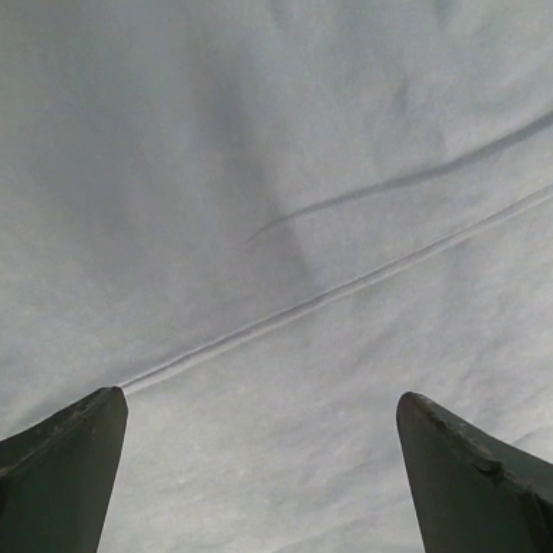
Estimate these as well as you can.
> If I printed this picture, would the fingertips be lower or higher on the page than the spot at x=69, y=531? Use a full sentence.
In the picture, the fingertips appear higher than the spot at x=69, y=531.
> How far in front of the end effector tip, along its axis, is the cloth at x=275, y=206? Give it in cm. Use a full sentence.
The approach-axis offset between the TCP and the cloth at x=275, y=206 is 7.4 centimeters.
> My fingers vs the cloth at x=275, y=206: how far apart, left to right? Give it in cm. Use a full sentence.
The off-center distance of the cloth at x=275, y=206 from the gripper centerline is 0.4 centimeters right.
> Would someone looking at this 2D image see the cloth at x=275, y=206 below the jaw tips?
No.
